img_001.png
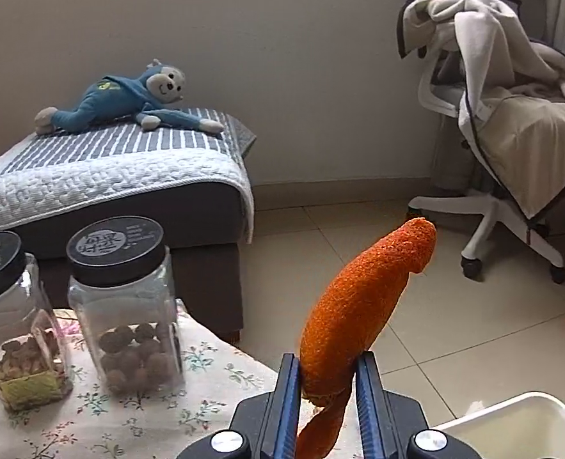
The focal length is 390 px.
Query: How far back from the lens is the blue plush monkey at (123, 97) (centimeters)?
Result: 81.5 centimetres
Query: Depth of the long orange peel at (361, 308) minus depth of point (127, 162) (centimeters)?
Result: -49.0 centimetres
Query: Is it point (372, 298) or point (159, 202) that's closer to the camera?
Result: point (372, 298)
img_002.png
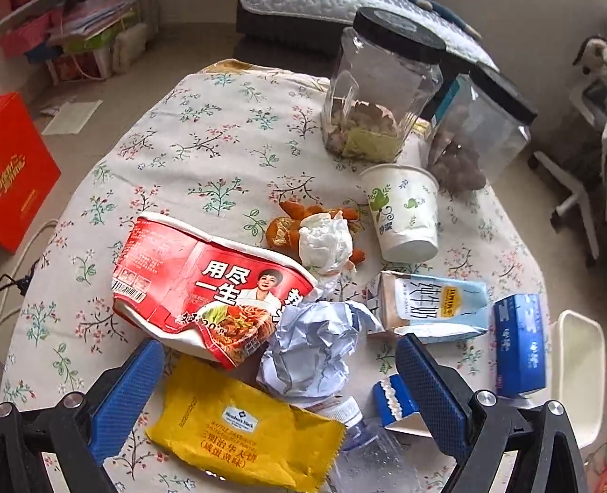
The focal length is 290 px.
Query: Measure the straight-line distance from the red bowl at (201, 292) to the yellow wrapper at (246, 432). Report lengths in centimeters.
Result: 9.8 centimetres
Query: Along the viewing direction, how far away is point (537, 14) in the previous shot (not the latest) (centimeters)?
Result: 104.5 centimetres
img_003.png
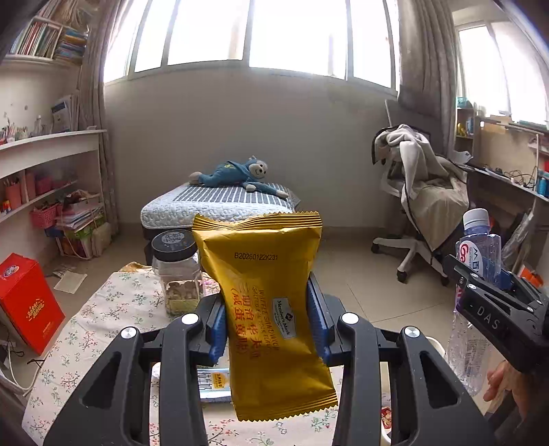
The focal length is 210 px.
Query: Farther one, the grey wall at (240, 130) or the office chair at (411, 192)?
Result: the grey wall
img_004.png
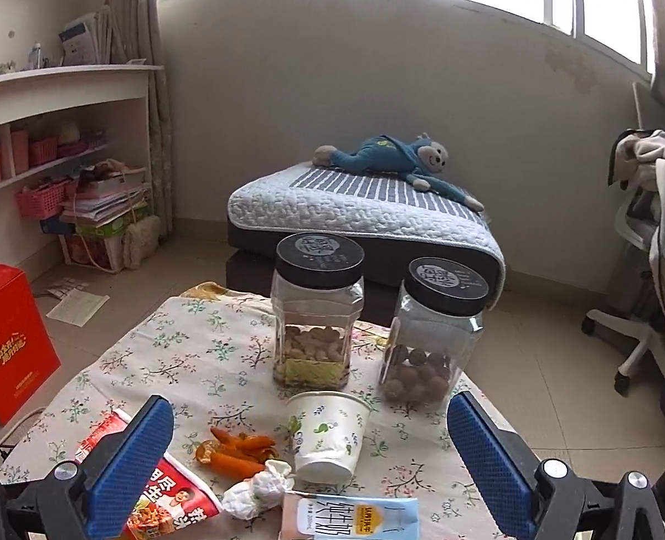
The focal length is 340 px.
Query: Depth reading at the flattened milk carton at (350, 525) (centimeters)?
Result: 22.5 centimetres
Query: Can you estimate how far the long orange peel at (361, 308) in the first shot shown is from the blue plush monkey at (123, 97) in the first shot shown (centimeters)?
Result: 86.7 centimetres
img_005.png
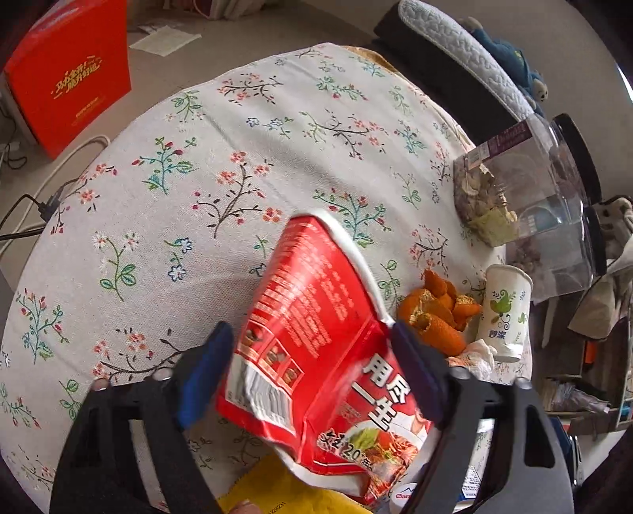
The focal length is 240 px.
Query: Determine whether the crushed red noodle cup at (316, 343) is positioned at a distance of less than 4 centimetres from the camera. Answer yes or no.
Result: no
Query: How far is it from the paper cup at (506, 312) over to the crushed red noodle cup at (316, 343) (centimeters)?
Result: 18.1 centimetres
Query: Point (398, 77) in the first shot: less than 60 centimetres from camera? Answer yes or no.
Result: no
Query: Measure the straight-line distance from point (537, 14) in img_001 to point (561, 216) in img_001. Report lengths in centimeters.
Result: 78.9 centimetres
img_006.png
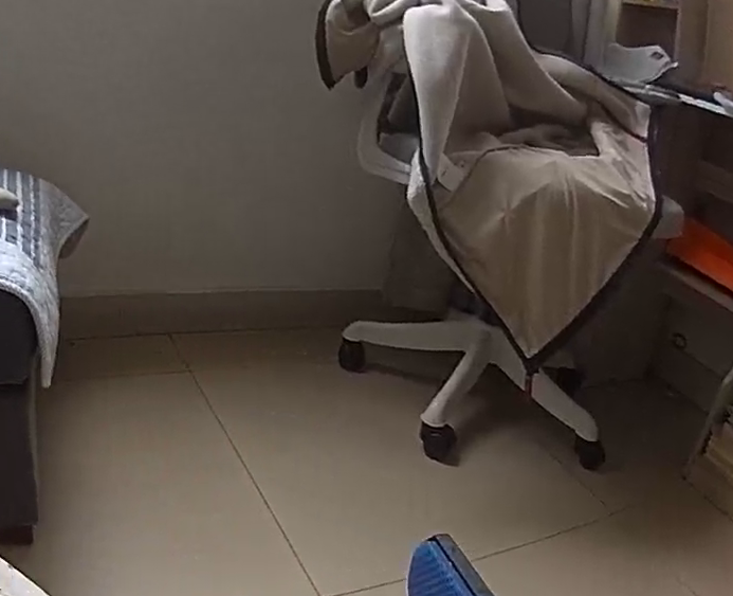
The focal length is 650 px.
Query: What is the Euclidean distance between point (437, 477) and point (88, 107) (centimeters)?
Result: 89.7 centimetres
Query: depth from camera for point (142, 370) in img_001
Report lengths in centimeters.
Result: 35.2 centimetres
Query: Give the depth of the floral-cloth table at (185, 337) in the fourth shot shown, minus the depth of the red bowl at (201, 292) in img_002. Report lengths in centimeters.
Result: 26.7 centimetres
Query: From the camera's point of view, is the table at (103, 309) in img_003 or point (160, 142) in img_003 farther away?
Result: point (160, 142) in img_003
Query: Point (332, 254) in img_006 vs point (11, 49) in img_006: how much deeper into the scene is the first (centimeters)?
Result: 50.5 centimetres
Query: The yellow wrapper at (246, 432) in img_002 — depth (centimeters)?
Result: 15.4 centimetres
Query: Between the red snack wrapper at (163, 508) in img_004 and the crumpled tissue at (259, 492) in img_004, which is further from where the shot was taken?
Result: the crumpled tissue
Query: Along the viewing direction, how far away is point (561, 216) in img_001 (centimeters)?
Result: 126.0 centimetres
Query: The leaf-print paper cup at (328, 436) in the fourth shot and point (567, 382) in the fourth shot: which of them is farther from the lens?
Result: point (567, 382) in the fourth shot
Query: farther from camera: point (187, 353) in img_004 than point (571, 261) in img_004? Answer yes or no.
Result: no
